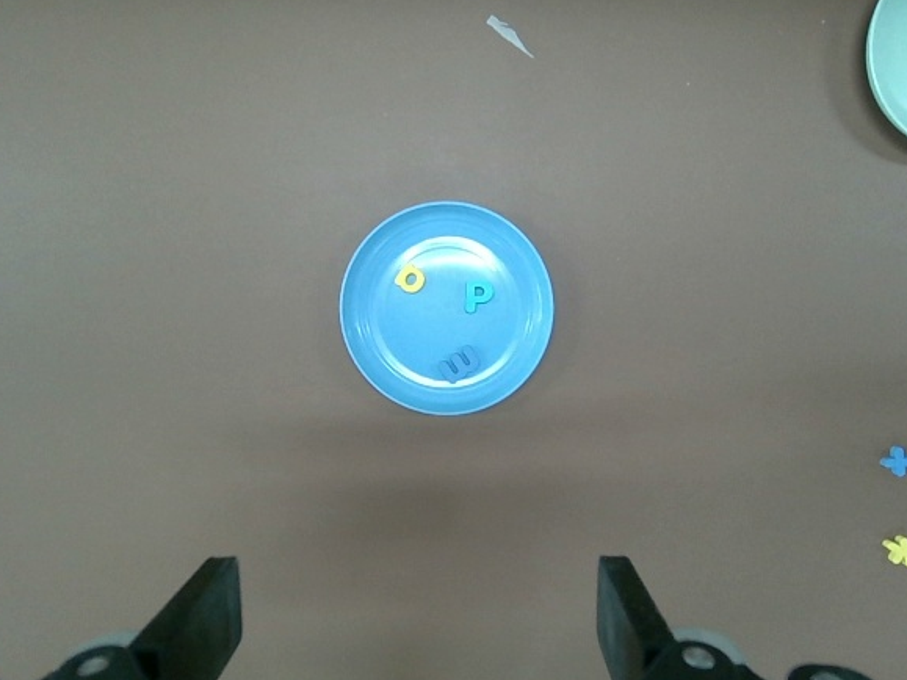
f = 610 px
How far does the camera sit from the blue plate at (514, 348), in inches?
22.7 inches.

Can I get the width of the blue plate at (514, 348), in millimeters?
198 millimeters.

